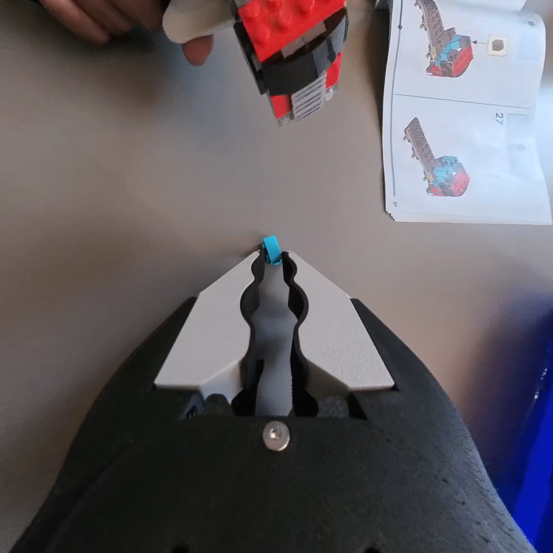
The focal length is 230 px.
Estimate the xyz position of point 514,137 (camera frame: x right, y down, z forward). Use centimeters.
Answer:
(18.9, -11.0, 18.5)

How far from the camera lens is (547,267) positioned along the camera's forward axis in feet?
0.562

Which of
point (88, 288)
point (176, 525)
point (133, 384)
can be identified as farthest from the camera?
point (88, 288)

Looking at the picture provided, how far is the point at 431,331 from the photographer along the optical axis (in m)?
0.157

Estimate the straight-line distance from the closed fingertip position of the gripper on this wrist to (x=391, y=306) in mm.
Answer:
87

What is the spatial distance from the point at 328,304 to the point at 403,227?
11.1cm

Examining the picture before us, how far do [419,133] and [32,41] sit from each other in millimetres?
288

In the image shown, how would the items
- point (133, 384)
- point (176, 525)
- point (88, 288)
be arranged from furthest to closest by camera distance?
1. point (88, 288)
2. point (133, 384)
3. point (176, 525)

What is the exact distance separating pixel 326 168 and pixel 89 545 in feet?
0.627

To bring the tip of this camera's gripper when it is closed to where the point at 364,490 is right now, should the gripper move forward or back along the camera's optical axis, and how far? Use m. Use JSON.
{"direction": "back", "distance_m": 0.110}

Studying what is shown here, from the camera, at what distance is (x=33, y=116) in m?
0.156

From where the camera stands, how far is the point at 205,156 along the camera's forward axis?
0.162 meters

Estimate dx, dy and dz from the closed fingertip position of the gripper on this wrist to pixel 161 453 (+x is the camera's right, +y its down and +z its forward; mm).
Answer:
(-22, 51, -106)

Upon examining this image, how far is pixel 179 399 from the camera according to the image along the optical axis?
60 mm

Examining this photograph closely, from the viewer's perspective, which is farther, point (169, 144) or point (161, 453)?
point (169, 144)

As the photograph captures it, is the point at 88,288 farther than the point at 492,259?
No

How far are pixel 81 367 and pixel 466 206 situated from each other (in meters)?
0.278

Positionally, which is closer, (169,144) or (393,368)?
(393,368)

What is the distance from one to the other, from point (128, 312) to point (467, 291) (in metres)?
0.226

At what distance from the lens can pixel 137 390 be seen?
62 mm

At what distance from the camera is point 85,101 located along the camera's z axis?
0.527 ft

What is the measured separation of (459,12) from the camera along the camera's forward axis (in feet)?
0.575

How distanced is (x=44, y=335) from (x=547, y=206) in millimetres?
359

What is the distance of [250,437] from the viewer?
0.165 feet

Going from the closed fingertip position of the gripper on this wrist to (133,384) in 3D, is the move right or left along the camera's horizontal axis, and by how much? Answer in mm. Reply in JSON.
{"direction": "left", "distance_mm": 38}

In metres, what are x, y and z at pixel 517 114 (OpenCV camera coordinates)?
(0.193, -0.129, 0.186)

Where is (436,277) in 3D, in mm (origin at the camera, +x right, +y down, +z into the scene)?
(113, 1, 163)
